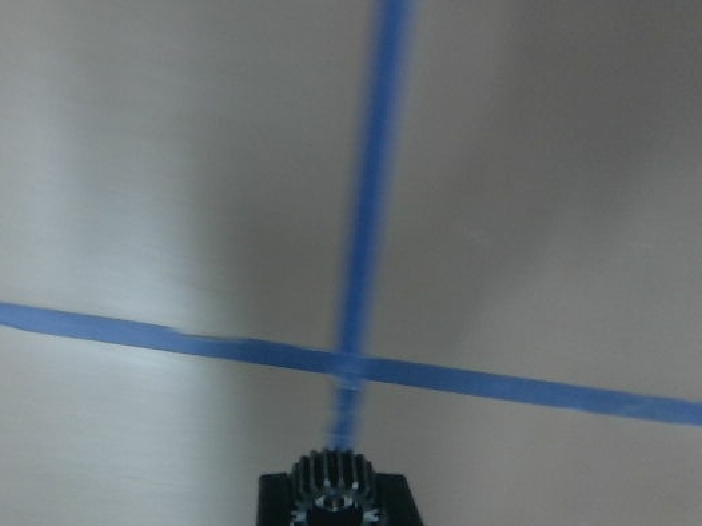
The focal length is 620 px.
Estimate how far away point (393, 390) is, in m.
0.229
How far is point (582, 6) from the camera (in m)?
0.178
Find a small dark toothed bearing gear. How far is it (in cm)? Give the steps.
Pixel: (335, 495)
Opposite edges: (294, 497), (376, 494)
Apparent span = sqrt((376 - 294)**2 + (497 - 494)**2) = 82 px
Physical span ~ 1.9 cm
Distance = focal length * physical span / apparent span = 620 * 1.9 / 82 = 14.4 cm
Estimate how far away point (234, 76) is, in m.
0.191
